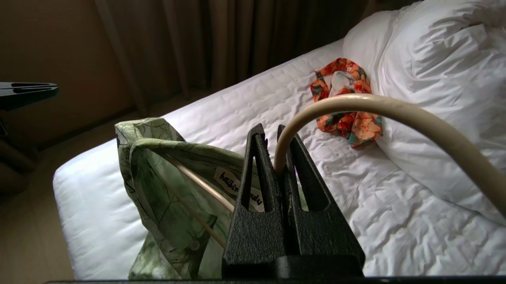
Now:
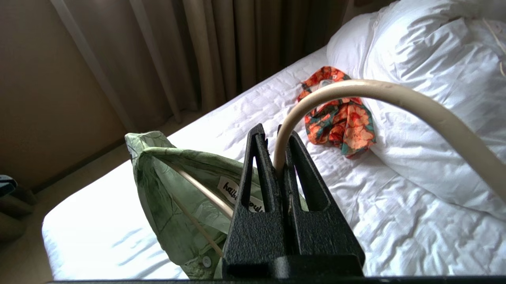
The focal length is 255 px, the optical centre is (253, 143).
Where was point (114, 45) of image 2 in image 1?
[131, 13]
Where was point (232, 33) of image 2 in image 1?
[250, 15]
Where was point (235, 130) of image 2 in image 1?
[247, 109]
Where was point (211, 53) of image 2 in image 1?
[227, 33]
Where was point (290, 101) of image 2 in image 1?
[303, 88]
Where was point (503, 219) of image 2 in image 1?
[491, 219]
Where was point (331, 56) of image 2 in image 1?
[347, 48]
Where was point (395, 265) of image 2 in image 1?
[387, 250]
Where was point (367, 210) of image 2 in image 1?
[367, 198]
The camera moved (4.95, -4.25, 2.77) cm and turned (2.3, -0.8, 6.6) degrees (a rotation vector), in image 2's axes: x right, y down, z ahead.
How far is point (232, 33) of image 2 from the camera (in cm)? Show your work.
Match in image 1: (250, 15)
Lens distortion: small
Corrected for the turn = (250, 15) rotated by (-2.3, 0.8, -6.6) degrees = (240, 29)
Disparity in x = 240 − 232 = 8 px, too small to triangulate
Estimated depth ≈ 165.3 cm
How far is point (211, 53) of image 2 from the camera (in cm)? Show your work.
Match in image 1: (227, 33)
Lens distortion: small
Corrected for the turn = (227, 33) rotated by (-2.3, 0.8, -6.6) degrees = (219, 49)
Disparity in x = 219 − 211 = 8 px, too small to triangulate
Estimated depth ≈ 163.1 cm
